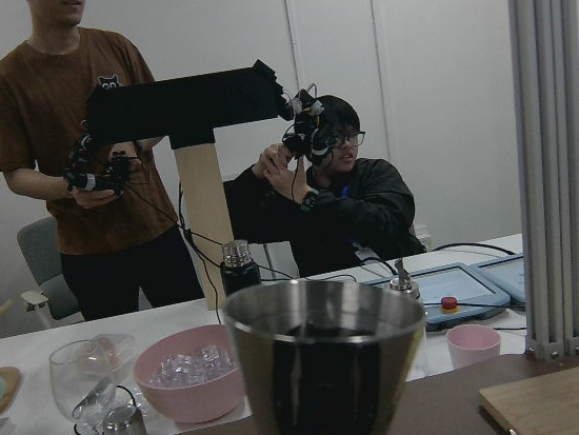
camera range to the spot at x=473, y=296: 977 millimetres
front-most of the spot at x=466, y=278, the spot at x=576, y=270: The spot at x=576, y=270
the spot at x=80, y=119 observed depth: 1391 millimetres
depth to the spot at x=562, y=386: 529 millimetres
